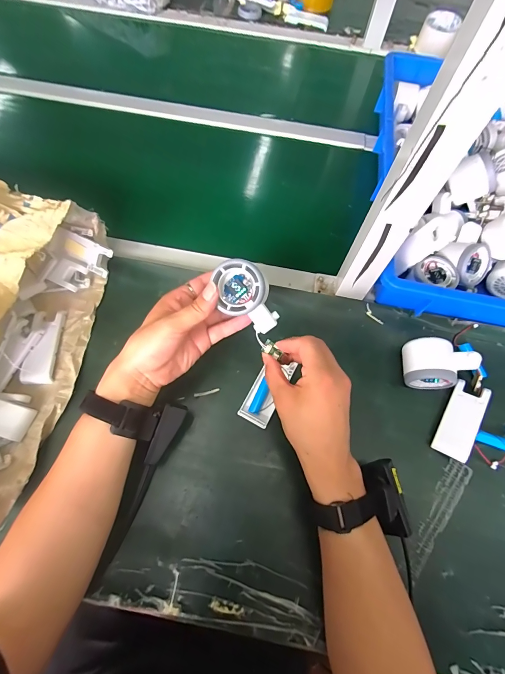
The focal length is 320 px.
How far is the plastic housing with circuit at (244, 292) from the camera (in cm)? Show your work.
Edges: (231, 259), (257, 335)
Actual span: about 8.4 cm
Apparent span = sqrt((257 - 231)^2 + (335 - 259)^2) = 80 px
Distance = focal length * actual span / apparent span = 320 * 8.4 / 80 = 33.6 cm
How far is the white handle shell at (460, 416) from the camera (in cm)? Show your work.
Edges: (484, 388), (455, 460)
Actual span: about 9.7 cm
Apparent span = sqrt((484 - 455)^2 + (460 - 388)^2) = 78 px
Distance = focal length * actual span / apparent span = 320 * 9.7 / 78 = 39.8 cm
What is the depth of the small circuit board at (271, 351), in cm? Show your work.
Edges: (262, 343), (282, 356)
Actual span: about 2.7 cm
Apparent span = sqrt((282 - 262)^2 + (356 - 343)^2) = 24 px
Distance = focal length * actual span / apparent span = 320 * 2.7 / 24 = 36.0 cm
